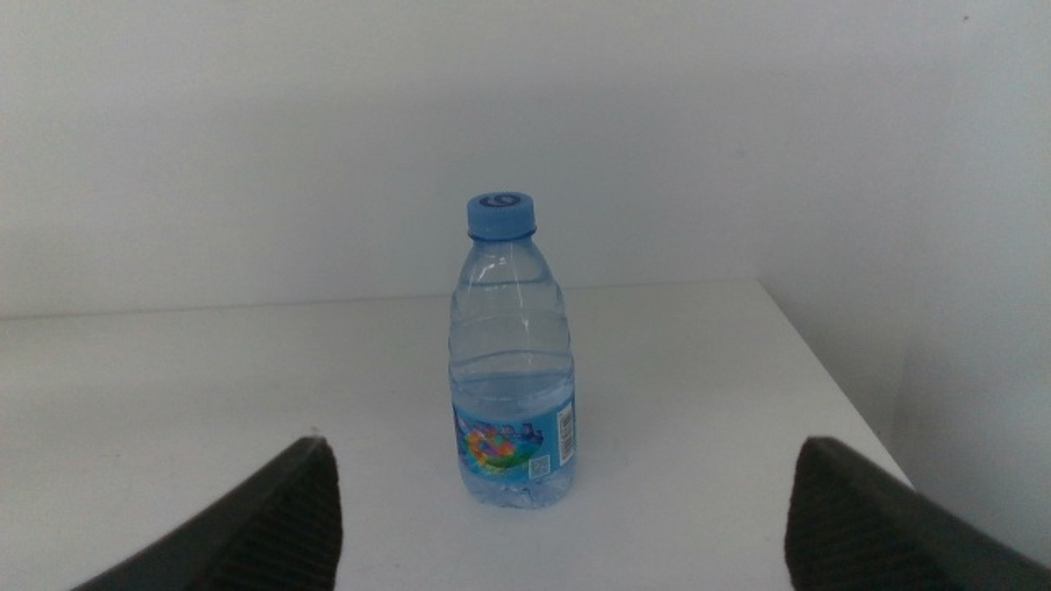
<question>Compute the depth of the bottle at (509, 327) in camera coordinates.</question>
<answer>35.9 centimetres.</answer>
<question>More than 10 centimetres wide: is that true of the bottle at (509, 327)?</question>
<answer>No.</answer>
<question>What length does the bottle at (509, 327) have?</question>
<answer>16.5 centimetres.</answer>
